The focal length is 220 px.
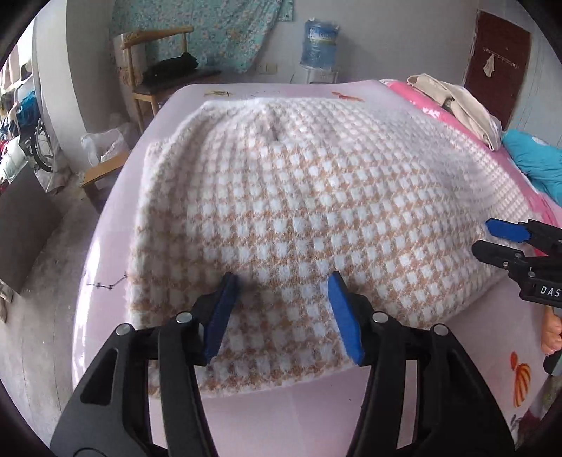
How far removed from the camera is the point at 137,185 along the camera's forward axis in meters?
0.191

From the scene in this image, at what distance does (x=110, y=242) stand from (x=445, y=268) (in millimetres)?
267

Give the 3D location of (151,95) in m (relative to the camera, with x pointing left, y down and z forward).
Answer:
(0.569, -0.554, 0.681)

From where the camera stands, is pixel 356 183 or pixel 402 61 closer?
pixel 356 183

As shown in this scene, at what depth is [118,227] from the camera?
157 millimetres

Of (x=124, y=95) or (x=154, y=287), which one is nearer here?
(x=154, y=287)

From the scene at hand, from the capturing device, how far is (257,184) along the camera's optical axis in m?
0.147

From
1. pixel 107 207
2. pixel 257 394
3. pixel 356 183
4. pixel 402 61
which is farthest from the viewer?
pixel 402 61

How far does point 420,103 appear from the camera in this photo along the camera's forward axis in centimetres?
42.5

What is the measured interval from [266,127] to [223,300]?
0.509 ft

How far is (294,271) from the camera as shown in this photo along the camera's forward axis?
118 millimetres

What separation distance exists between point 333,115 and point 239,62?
154.6 centimetres

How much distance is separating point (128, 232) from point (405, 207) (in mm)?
224

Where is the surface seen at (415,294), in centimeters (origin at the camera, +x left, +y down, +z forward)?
(-8.2, 4.4, 11.0)

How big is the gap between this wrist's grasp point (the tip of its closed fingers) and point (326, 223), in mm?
44

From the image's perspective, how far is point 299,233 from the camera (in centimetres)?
12.8

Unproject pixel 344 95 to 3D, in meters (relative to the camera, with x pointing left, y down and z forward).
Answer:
(-0.149, -0.312, 0.440)

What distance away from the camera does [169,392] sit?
0.129 feet

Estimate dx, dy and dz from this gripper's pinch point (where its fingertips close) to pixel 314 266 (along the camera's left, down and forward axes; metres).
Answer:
(-0.018, -0.010, -0.010)

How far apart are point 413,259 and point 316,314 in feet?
0.235

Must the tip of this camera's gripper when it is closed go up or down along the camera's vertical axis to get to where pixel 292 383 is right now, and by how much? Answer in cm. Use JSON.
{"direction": "down", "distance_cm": 5.0}

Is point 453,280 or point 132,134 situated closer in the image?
point 453,280

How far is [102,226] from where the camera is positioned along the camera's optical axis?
0.514 feet

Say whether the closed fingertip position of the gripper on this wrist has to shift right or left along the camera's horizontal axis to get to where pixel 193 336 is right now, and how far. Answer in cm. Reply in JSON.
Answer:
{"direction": "left", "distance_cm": 3.3}

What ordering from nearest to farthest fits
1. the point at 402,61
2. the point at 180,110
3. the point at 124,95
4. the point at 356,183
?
the point at 356,183
the point at 180,110
the point at 124,95
the point at 402,61

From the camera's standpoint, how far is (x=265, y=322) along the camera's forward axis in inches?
4.15

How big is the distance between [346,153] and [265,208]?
0.080 meters
